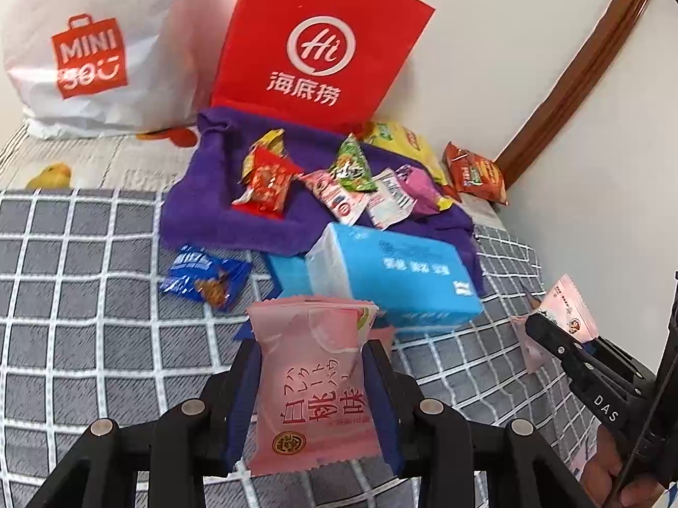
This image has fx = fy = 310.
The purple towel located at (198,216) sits 9.5in from the camera.
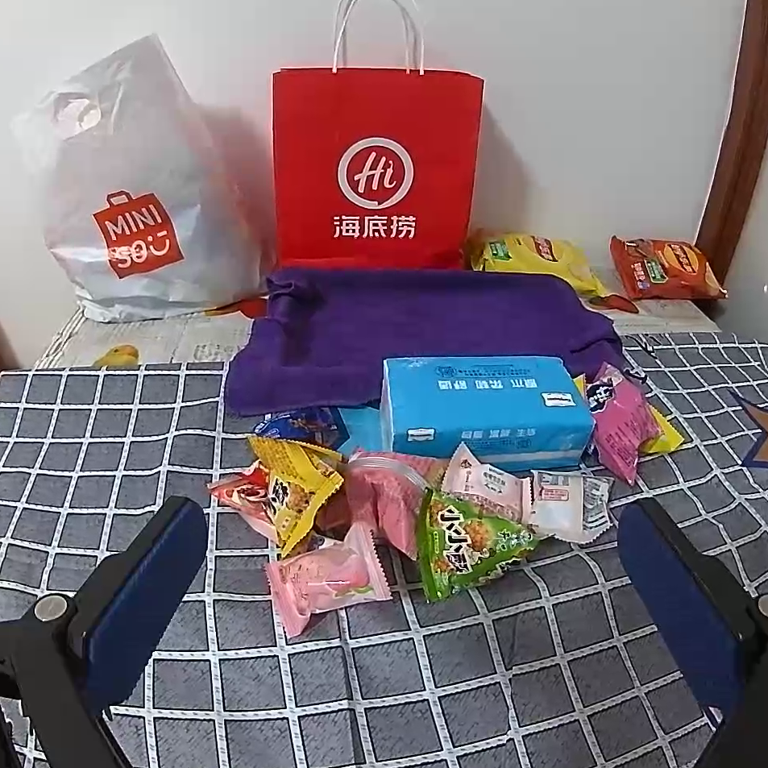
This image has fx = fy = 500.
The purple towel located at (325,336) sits 20.4in from the camera.
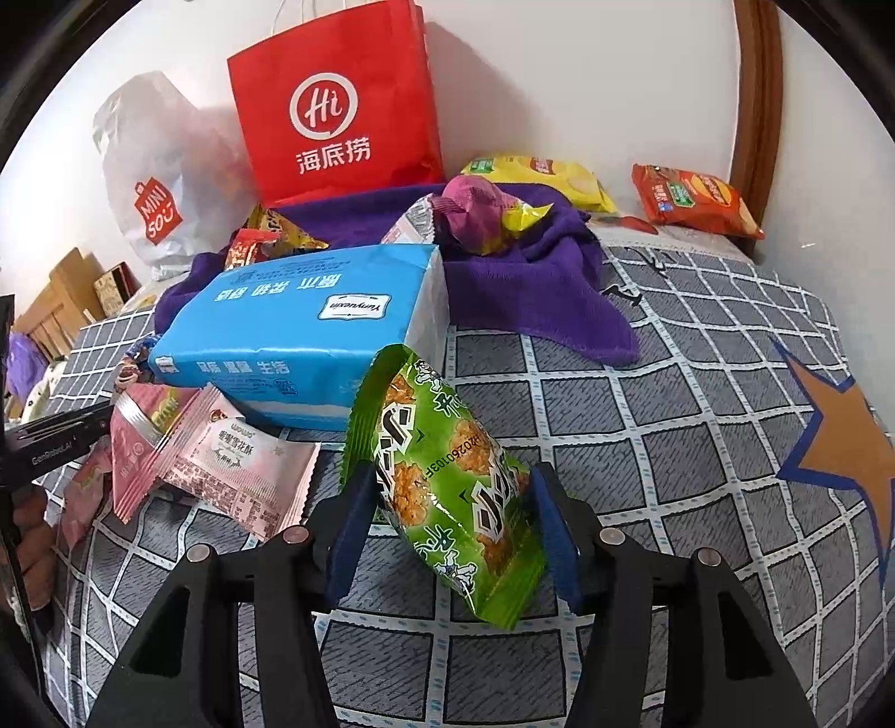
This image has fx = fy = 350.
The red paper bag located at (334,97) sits 10.1in from the camera.
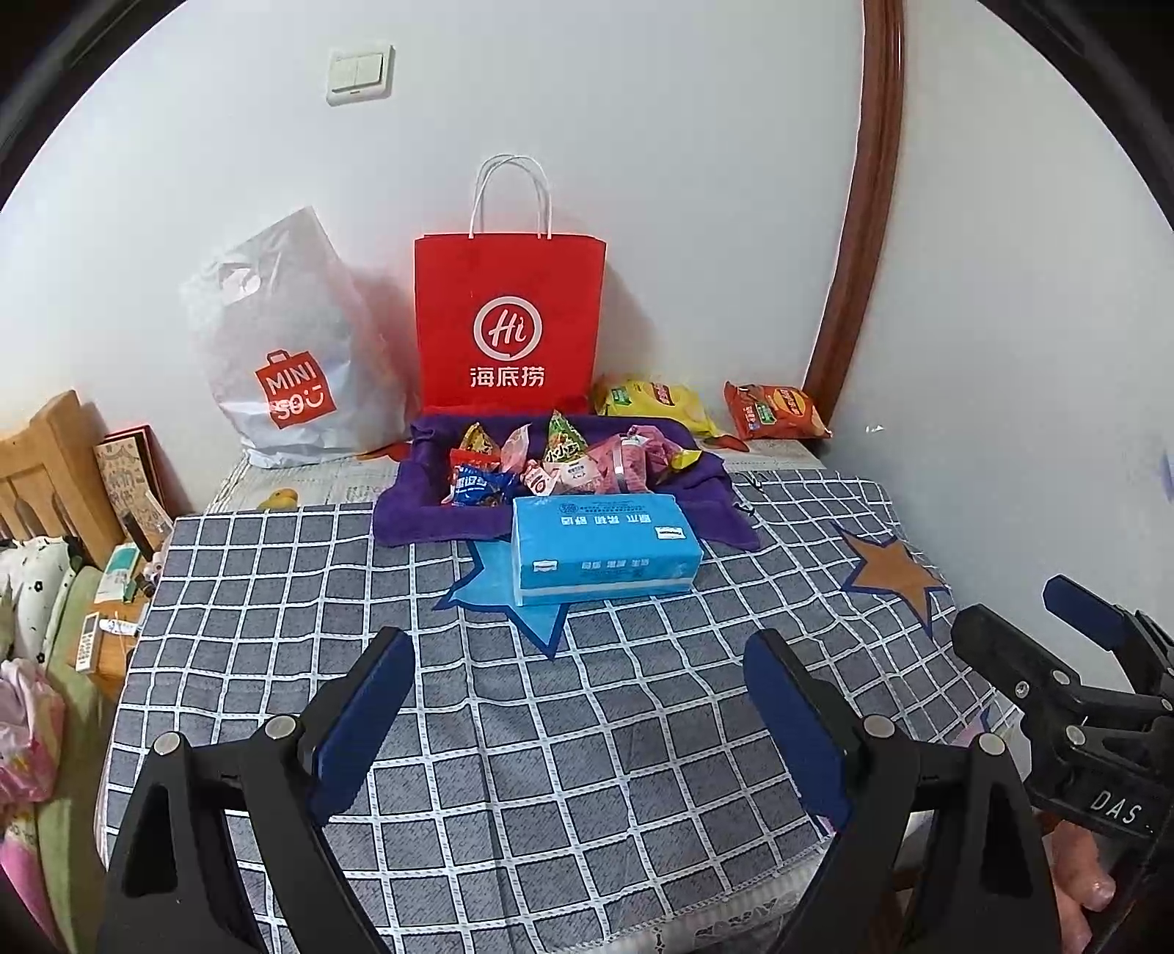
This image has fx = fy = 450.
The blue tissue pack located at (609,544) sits 14.4in from the camera.
